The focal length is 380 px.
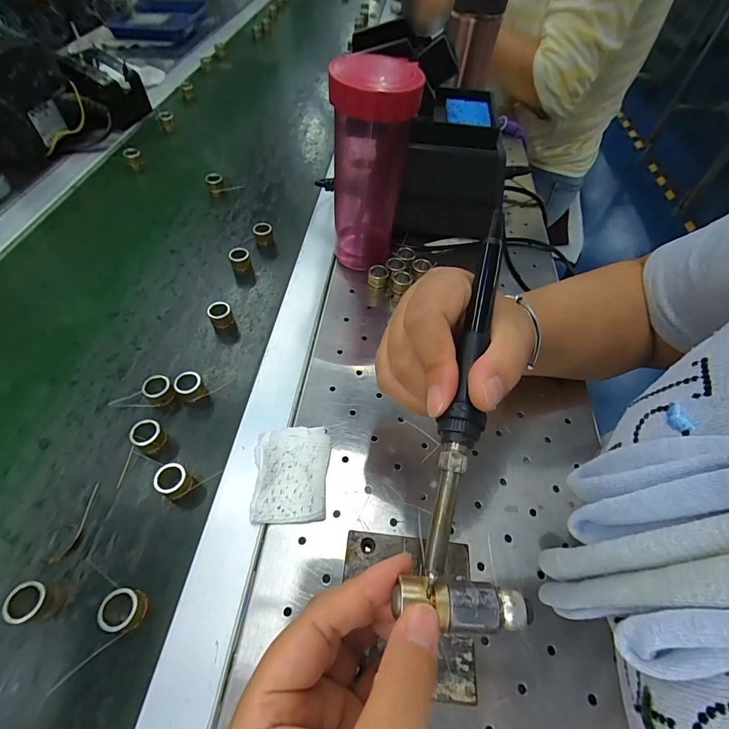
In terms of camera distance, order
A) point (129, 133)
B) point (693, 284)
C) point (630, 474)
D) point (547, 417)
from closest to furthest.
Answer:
point (630, 474)
point (693, 284)
point (547, 417)
point (129, 133)

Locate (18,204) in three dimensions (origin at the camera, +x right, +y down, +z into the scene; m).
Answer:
(-0.425, -0.196, 0.466)

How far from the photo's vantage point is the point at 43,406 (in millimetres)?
299

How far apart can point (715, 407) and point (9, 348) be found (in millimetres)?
485

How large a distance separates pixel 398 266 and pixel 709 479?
0.30 m

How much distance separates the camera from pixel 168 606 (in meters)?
0.23

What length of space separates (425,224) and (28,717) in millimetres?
477

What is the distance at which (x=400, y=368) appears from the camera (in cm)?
19.5

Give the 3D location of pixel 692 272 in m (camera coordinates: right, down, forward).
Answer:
(0.217, -0.061, 0.251)

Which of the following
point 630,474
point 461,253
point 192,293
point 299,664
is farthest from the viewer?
point 461,253

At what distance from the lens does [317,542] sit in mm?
247

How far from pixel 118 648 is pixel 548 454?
30.8 cm

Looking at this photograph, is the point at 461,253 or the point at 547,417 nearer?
the point at 547,417

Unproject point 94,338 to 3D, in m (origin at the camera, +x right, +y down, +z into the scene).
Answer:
(-0.241, -0.023, 0.338)

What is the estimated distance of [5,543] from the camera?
241 mm

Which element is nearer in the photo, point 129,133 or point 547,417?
point 547,417

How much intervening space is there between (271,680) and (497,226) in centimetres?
25.1

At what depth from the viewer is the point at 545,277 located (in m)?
0.43

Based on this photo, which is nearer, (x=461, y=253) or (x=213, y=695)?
(x=213, y=695)

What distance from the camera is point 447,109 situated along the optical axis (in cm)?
37.6

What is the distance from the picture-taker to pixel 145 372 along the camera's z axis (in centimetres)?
32.0

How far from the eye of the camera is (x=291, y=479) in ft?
0.86

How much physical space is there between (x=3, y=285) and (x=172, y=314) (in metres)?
0.17
